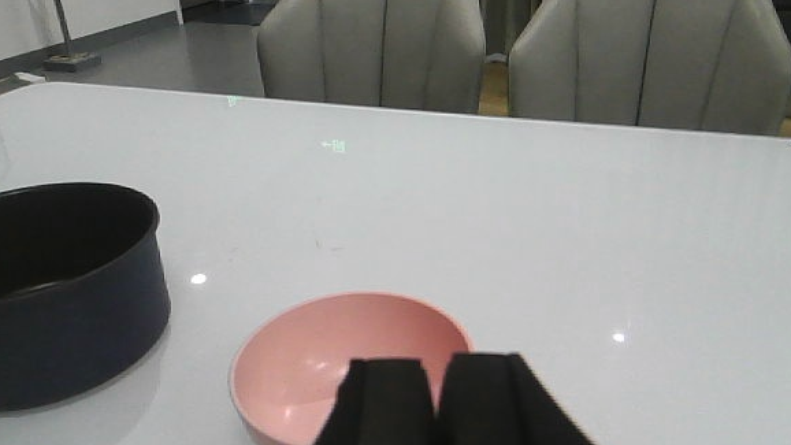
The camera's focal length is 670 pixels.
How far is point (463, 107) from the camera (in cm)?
126.1
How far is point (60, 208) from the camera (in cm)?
52.7
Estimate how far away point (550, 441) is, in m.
0.095
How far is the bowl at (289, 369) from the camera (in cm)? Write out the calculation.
Physical span ≈ 13.1 cm
Edges: (237, 409), (449, 318)
Apparent span = √((449 − 237)² + (409 − 318)²) = 231 px
Depth = focal length × physical span ÷ apparent span = 670 × 13.1 ÷ 231 = 38.0 cm
